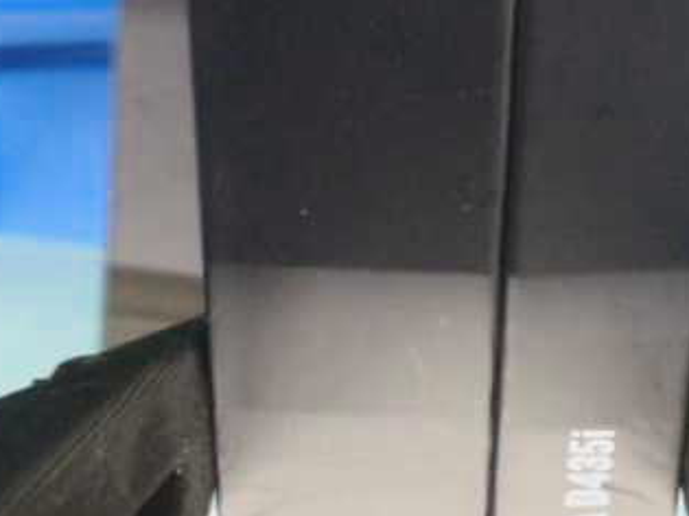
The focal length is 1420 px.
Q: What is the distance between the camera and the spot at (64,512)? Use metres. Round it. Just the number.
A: 0.11
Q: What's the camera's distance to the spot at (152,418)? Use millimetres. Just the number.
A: 136
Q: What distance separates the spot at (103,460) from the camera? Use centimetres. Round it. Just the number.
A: 12
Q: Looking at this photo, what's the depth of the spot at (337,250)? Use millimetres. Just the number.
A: 140
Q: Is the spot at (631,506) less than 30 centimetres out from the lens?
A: Yep
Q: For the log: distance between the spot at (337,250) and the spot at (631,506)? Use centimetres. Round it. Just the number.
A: 4
